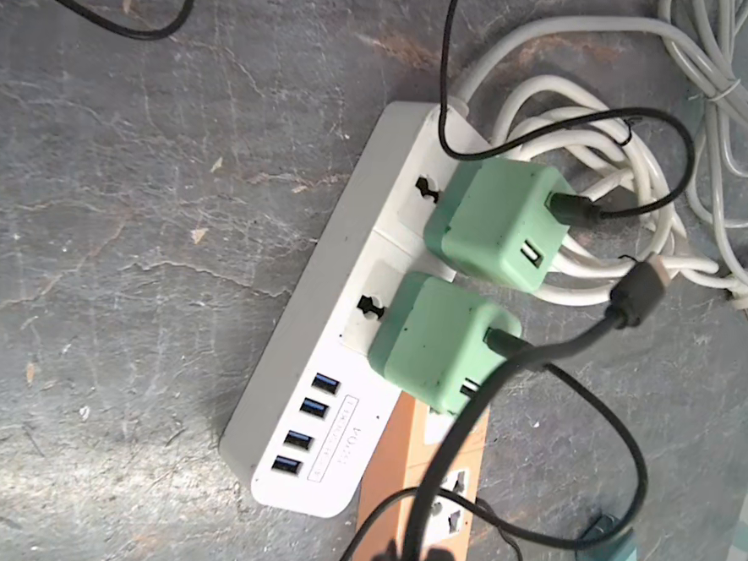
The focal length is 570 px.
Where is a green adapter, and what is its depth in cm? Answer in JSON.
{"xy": [430, 354], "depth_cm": 19.9}
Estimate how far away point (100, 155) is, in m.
0.179
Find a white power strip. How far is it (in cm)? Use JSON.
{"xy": [307, 424], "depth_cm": 21.1}
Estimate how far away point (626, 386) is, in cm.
41.5
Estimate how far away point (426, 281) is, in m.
0.215
